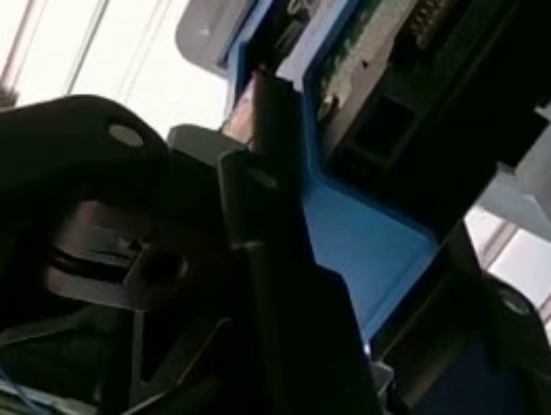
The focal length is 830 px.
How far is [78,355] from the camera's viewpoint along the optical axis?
1367mm

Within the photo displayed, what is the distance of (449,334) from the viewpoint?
0.124 m

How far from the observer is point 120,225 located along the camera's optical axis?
0.103 metres

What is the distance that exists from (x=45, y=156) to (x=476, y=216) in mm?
259

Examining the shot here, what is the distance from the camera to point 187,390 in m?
0.083

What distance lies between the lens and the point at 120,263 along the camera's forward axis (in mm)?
106

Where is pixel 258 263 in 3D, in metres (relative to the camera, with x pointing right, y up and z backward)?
(-0.002, -0.006, -0.092)

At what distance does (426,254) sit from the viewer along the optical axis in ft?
0.386

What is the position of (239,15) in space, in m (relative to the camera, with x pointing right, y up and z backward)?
(-0.012, 0.064, -0.280)

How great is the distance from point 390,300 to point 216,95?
7.73 inches

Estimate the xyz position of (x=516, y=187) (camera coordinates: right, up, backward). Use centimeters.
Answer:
(9.2, 0.8, -31.6)

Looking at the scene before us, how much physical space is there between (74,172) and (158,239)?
0.045 feet

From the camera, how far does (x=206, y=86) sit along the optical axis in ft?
1.000

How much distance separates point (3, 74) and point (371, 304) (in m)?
0.222

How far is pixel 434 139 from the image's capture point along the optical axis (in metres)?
0.112

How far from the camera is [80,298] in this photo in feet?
0.344
